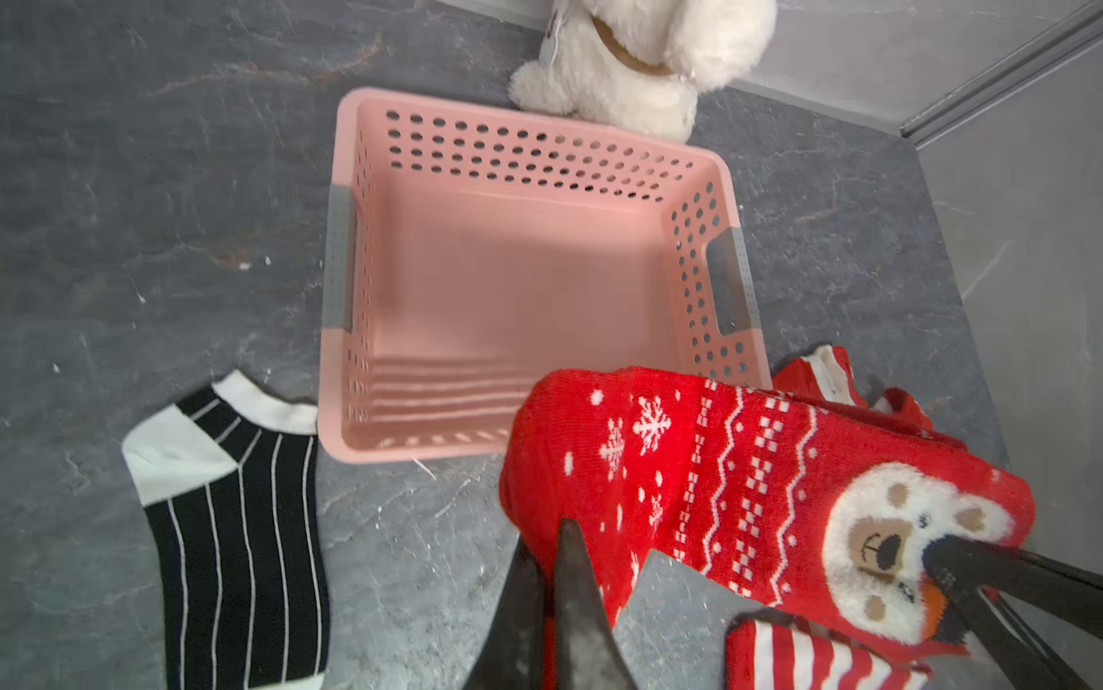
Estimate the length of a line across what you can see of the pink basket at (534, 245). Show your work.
True size ~ 29.2 cm
Opposite edges: (325, 274), (753, 293)
Apparent size = sqrt((753 - 325)**2 + (293 - 274)**2) = 428 px
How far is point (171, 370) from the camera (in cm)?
24.7
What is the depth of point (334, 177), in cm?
22.1
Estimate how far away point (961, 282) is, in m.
0.56
